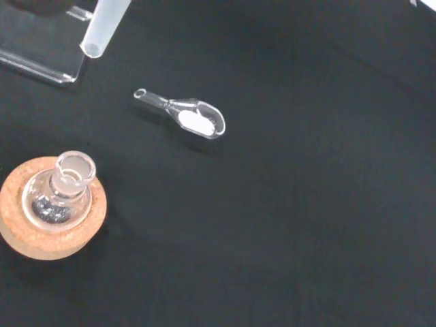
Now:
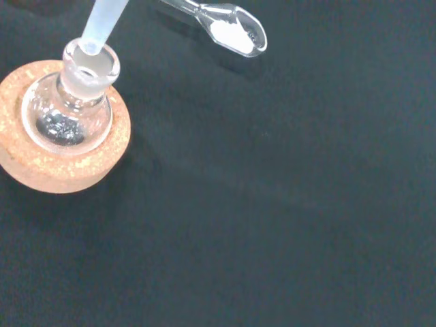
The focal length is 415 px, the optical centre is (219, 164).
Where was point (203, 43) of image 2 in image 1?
[171, 129]
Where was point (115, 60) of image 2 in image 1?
[92, 166]
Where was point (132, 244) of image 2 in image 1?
[105, 299]
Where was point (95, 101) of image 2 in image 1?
[77, 193]
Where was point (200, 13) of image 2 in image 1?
[169, 107]
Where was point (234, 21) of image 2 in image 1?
[196, 112]
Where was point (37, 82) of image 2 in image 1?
[34, 177]
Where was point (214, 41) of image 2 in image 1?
[182, 127]
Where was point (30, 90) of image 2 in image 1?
[29, 184]
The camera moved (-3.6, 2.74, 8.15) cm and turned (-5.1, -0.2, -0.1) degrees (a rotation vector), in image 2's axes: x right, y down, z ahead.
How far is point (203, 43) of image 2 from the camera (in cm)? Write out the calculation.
Match in image 1: (171, 129)
Lens distortion: small
With the camera's turn undone = (171, 129) rotated by (5.1, 0.2, 0.1) degrees = (172, 91)
Parallax in y = 91 - 43 = 48 px
Pixels from centre = 91 - 164 = -73 px
Depth = (focal length × move down - pixels from centre × move ahead) / parallax = (415 × 2.74 - (-73) × 8.15) / 48 = (1137.1 - (-594.95)) / 48 = 1732.05 / 48 = 36.1 cm
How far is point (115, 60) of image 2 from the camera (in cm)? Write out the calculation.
Match in image 1: (92, 166)
Lens distortion: small
With the camera's turn undone = (92, 166) rotated by (5.1, 0.2, 0.1) degrees = (93, 129)
Parallax in y = 129 - 60 = 69 px
Pixels from centre = 129 - 164 = -35 px
Depth = (focal length × move down - pixels from centre × move ahead) / parallax = (415 × 2.74 - (-35) × 8.15) / 69 = (1137.1 - (-285.25)) / 69 = 1422.35 / 69 = 20.6 cm
